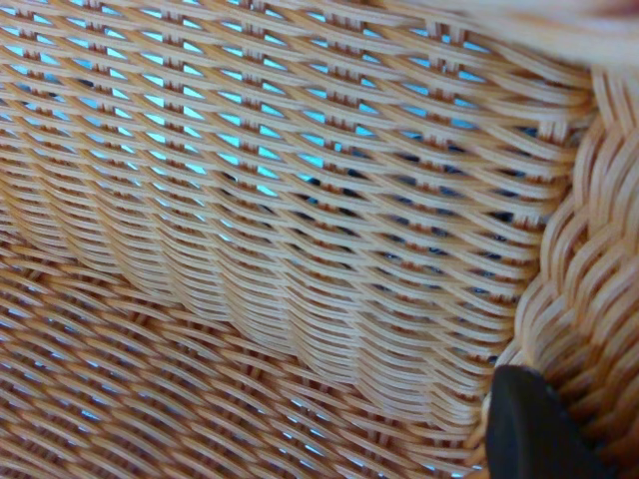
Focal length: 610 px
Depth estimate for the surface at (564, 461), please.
roughly 89 millimetres
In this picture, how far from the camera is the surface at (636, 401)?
roughly 106 millimetres
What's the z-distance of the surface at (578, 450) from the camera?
roughly 92 millimetres
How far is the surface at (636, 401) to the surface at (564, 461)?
roughly 26 millimetres
